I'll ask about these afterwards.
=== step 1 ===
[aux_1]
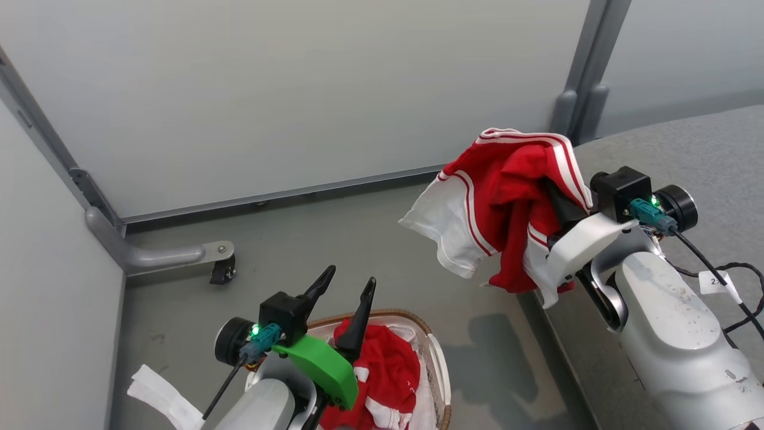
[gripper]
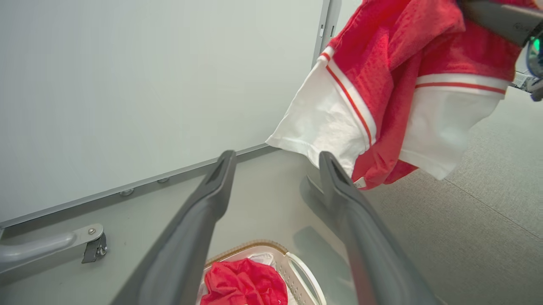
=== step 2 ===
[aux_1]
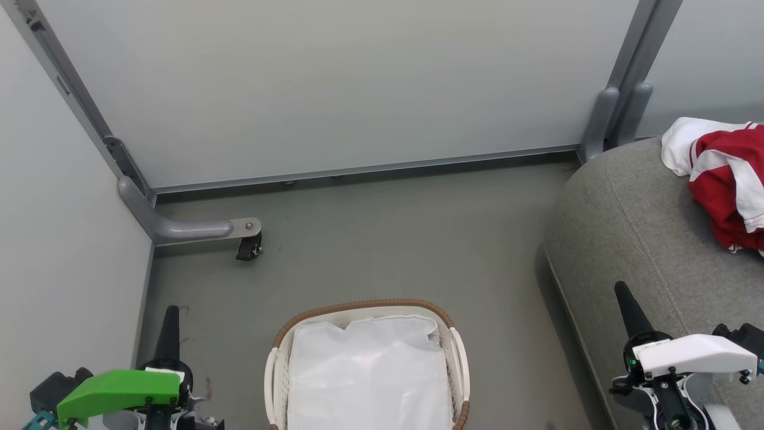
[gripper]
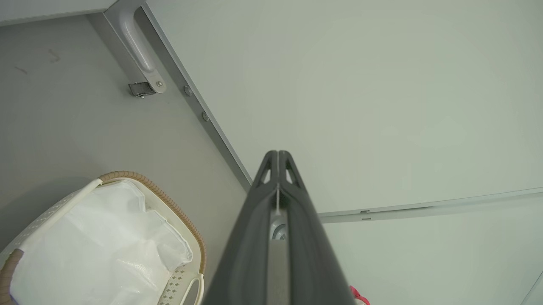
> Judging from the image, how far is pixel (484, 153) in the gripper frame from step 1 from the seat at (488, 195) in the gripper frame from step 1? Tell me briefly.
Roughly 4.0 inches in a straight line.
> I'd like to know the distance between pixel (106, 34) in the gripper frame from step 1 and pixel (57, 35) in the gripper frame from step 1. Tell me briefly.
I get 3.2 inches.
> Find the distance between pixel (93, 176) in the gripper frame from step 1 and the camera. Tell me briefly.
21.0 inches.
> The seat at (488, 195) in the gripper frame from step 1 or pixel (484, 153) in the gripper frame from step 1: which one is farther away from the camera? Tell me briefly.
Pixel (484, 153) in the gripper frame from step 1 is farther.
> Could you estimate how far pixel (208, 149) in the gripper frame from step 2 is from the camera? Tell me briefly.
30.4 inches from the camera.
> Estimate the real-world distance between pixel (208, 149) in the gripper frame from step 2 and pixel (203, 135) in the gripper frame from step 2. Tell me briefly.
My estimate is 2.2 inches.
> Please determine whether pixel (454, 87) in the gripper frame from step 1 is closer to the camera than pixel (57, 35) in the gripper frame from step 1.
Yes.
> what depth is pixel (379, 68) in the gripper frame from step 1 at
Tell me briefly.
About 7.8 inches from the camera.
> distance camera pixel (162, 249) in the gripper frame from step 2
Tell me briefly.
Looks like 17.9 inches.
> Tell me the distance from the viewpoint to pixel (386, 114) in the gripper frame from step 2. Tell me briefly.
About 23.2 inches from the camera.
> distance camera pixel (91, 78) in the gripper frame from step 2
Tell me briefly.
The camera is 18.2 inches from pixel (91, 78) in the gripper frame from step 2.
